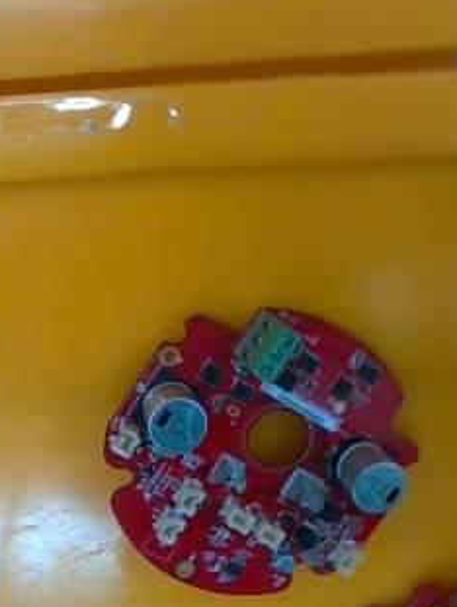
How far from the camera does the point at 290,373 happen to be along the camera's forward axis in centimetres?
22.3

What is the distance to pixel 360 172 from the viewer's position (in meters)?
0.211

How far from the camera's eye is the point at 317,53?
0.443 ft

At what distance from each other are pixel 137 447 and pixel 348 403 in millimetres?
64

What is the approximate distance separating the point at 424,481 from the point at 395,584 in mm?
42

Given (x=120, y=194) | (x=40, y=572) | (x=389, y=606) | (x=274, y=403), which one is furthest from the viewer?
(x=389, y=606)

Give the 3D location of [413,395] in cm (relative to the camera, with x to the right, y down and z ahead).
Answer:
(5.5, 2.8, 23.8)

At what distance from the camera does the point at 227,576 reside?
0.235m

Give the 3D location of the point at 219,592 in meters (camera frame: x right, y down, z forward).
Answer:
(-0.003, 0.090, 0.236)

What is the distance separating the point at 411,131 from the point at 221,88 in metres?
0.035

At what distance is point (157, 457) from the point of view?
0.221 m

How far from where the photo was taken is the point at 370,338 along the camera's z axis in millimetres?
229

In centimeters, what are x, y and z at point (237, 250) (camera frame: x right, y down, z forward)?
(0.2, -1.4, 21.4)

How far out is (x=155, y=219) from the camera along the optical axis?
0.682 ft

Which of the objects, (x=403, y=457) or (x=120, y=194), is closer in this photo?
(x=120, y=194)

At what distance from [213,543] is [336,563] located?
0.039 metres

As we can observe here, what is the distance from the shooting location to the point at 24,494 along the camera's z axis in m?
0.234

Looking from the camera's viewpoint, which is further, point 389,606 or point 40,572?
point 389,606

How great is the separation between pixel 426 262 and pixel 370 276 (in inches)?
0.64

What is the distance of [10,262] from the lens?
0.678ft

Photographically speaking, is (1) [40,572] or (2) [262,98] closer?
(2) [262,98]

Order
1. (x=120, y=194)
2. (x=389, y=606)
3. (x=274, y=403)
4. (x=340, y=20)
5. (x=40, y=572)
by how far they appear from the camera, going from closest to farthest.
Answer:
(x=340, y=20) < (x=120, y=194) < (x=274, y=403) < (x=40, y=572) < (x=389, y=606)

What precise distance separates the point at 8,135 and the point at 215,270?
3.60 inches
